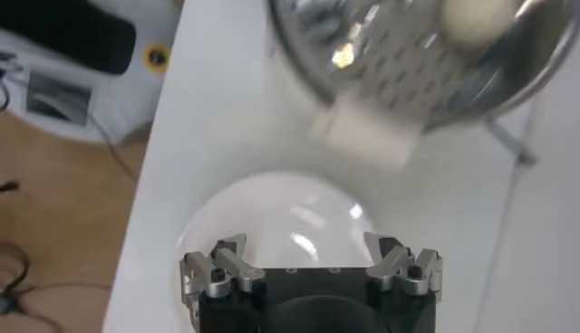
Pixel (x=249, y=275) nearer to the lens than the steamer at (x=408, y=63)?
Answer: yes
